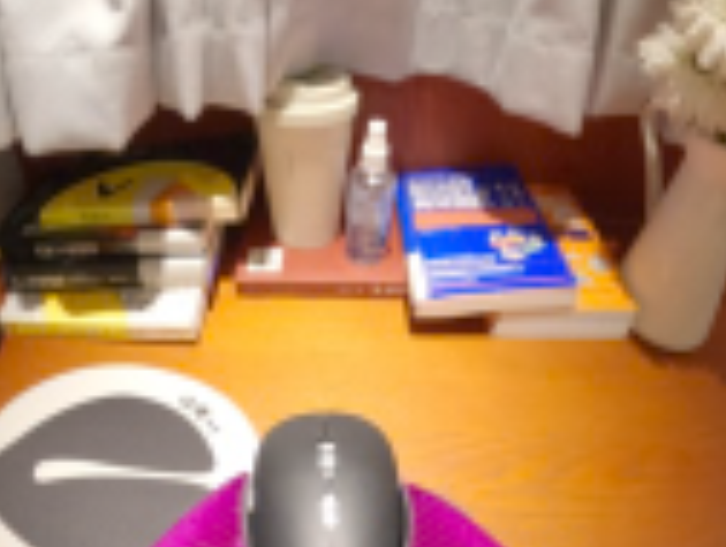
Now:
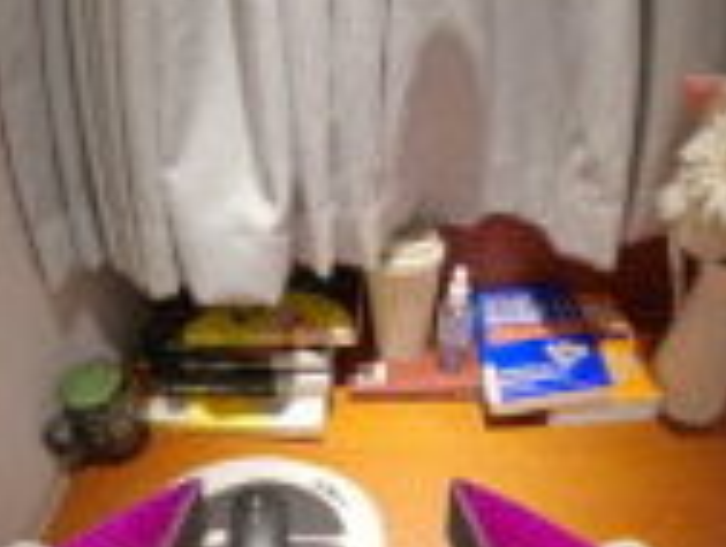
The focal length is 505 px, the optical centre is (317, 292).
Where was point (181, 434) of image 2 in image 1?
[33, 337]
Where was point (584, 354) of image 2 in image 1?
[539, 247]
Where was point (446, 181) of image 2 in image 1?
[363, 17]
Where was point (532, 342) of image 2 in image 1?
[472, 229]
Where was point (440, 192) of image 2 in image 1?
[354, 32]
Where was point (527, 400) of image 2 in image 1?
[465, 297]
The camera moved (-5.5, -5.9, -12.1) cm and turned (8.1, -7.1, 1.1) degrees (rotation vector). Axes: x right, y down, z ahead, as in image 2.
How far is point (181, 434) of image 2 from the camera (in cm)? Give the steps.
Same point in image 1: (33, 337)
Lens distortion: too large to triangulate
Depth by eye ≈ 57.5 cm
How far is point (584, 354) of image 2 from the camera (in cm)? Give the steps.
Same point in image 1: (539, 247)
Lens distortion: too large to triangulate
Depth by eye ≈ 53.3 cm
